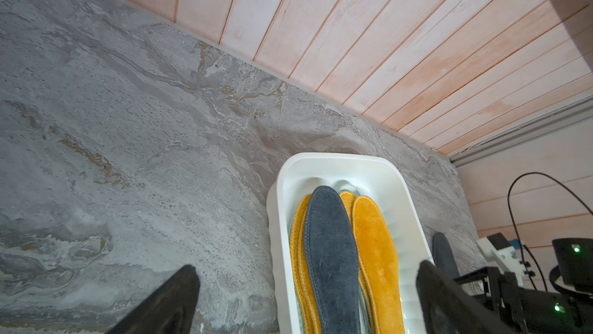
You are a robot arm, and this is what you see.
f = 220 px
How far does the arm still need to advance before the fingertips are even with the white storage box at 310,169 in meters? Tell me briefly. About 0.21 metres.
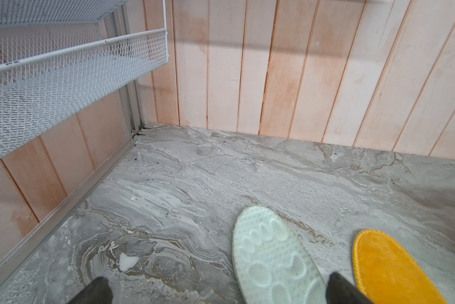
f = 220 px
How far does the arm still need to advance before the fingertips are even with the fuzzy yellow insole in meters? Tell me briefly. About 0.08 metres.
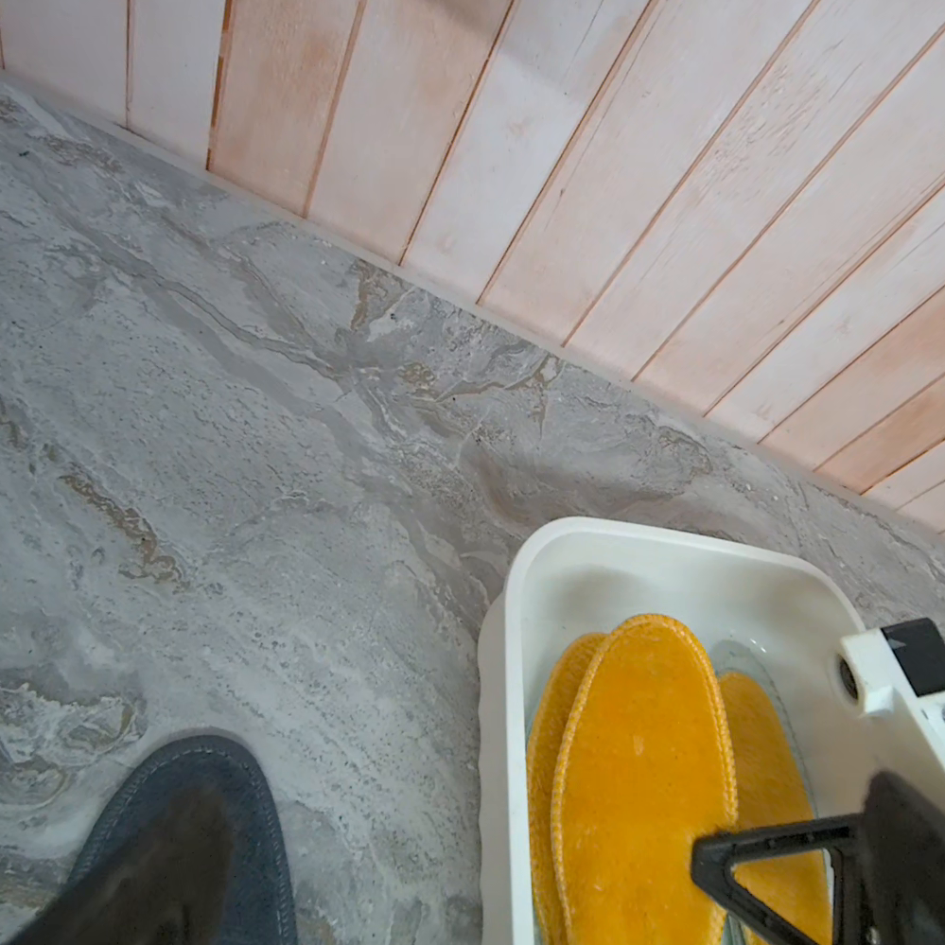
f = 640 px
How far does the arm still need to advance before the fingertips are even with the yellow insole at 647,790 in meters? Tell me briefly. About 0.13 metres.
